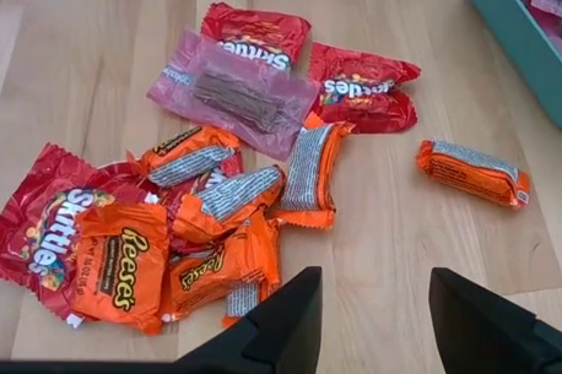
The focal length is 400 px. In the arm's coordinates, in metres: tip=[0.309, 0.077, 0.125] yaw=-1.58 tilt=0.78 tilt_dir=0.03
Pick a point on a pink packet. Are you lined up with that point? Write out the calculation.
Pink packet: at (225, 91)
Where the gripper would land, going straight down: (367, 334)
Gap right in the image ≈ -0.101 m
Gap up in the image ≈ 0.166 m
Image right, in the arm's axes = (cos(yaw), sin(yaw)) = (cos(-1.58), sin(-1.58)) = (-0.009, -1.000)
Image up, in the arm's axes = (-sin(yaw), cos(yaw)) = (1.000, -0.009)
Move = gap right × image right + gap up × image up = -0.101 × (-0.009, -1.000) + 0.166 × (1.000, -0.009) = (0.167, 0.100) m
Goal = tip + move = (0.309, 0.077) + (0.167, 0.100) = (0.476, 0.177) m
Distance to move = √(0.167² + 0.100²) = 0.195 m
Lined up (within 0.02 m)? 0.195 ≥ 0.02, so no
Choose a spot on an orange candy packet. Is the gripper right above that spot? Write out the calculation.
Orange candy packet: at (307, 209)
Where the gripper would land, going straight down: (367, 334)
Gap right in the image ≈ -0.037 m
Gap up in the image ≈ 0.073 m
Image right, in the arm's axes = (cos(yaw), sin(yaw)) = (cos(-1.58), sin(-1.58)) = (-0.009, -1.000)
Image up, in the arm's axes = (-sin(yaw), cos(yaw)) = (1.000, -0.009)
Move = gap right × image right + gap up × image up = -0.037 × (-0.009, -1.000) + 0.073 × (1.000, -0.009) = (0.073, 0.036) m
Goal = tip + move = (0.309, 0.077) + (0.073, 0.036) = (0.382, 0.113) m
Distance to move = √(0.073² + 0.036²) = 0.081 m
Lined up (within 0.02 m)? 0.081 ≥ 0.02, so no
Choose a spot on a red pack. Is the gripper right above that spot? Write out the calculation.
Red pack: at (361, 77)
Where the gripper would land, going straight down: (367, 334)
Gap right in the image ≈ -0.002 m
Gap up in the image ≈ 0.177 m
Image right, in the arm's axes = (cos(yaw), sin(yaw)) = (cos(-1.58), sin(-1.58)) = (-0.009, -1.000)
Image up, in the arm's axes = (-sin(yaw), cos(yaw)) = (1.000, -0.009)
Move = gap right × image right + gap up × image up = -0.002 × (-0.009, -1.000) + 0.177 × (1.000, -0.009) = (0.177, 0.000) m
Goal = tip + move = (0.309, 0.077) + (0.177, 0.000) = (0.486, 0.077) m
Distance to move = √(0.177² + 0.000²) = 0.177 m
Lined up (within 0.02 m)? 0.177 ≥ 0.02, so no
